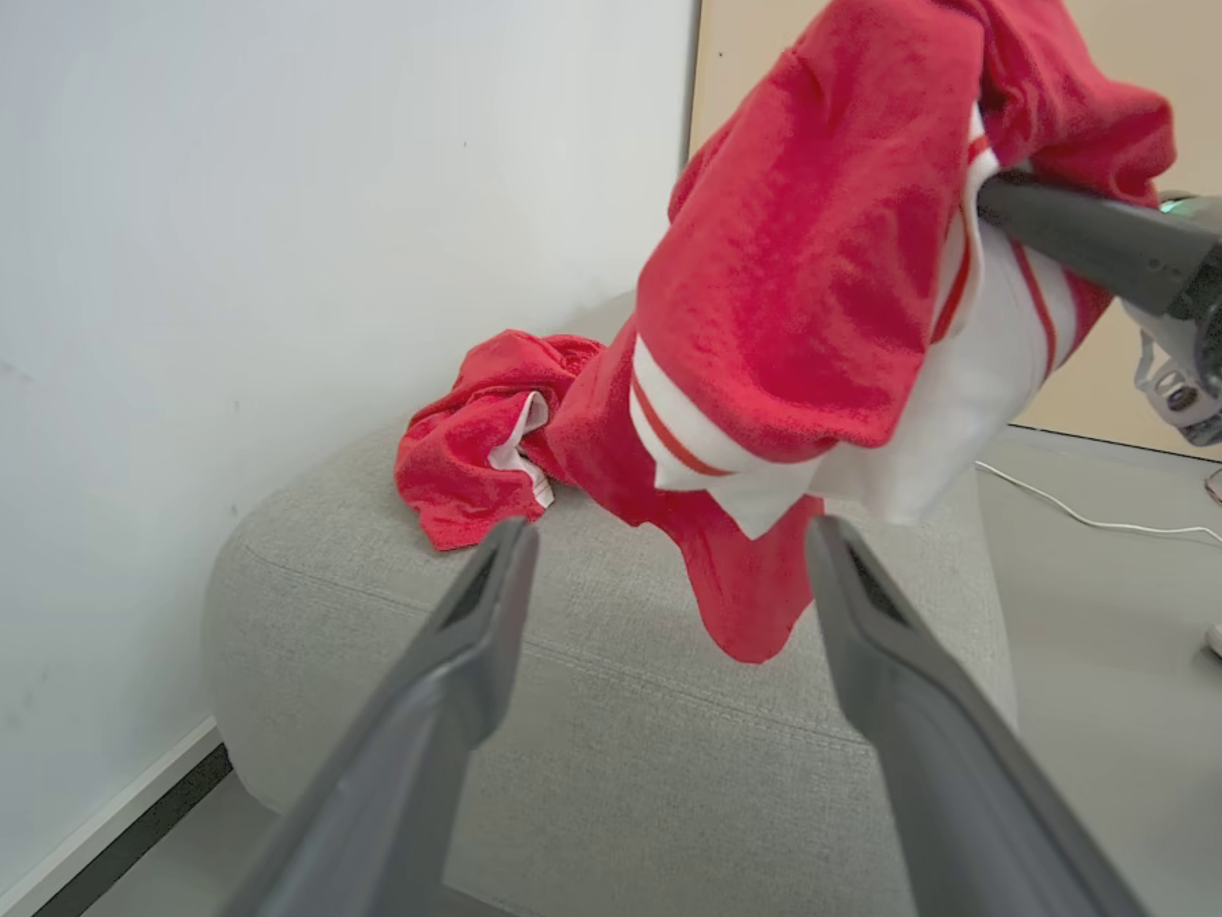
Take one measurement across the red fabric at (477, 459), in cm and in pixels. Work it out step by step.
Physical size ~ 15.7 cm
Edges: (446, 549), (523, 333)
Size in the image = sqrt((523 - 446)**2 + (549 - 333)**2) = 229 px
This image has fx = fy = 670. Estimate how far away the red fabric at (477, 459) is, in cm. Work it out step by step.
Depth = focal length * physical size / size in the image = 670 * 15.7 / 229 = 45.9 cm
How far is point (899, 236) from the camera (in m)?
0.15
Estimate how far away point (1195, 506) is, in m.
1.25
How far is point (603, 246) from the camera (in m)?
1.22
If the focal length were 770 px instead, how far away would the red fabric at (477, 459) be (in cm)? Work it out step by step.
Depth = focal length * physical size / size in the image = 770 * 15.7 / 229 = 52.8 cm
